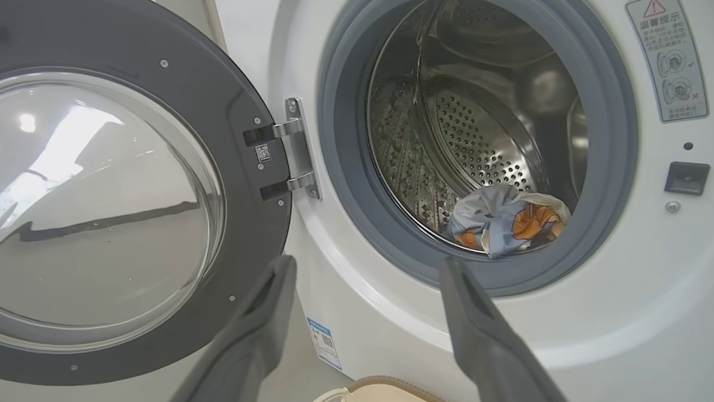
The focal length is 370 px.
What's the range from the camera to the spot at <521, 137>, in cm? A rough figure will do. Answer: 58 cm
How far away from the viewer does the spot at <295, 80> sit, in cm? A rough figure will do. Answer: 43 cm
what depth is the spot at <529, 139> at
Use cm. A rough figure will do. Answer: 57 cm
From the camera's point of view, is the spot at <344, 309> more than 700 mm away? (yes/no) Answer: no
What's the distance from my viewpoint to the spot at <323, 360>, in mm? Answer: 688 mm
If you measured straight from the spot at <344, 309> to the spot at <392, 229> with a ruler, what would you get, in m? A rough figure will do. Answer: 0.16 m
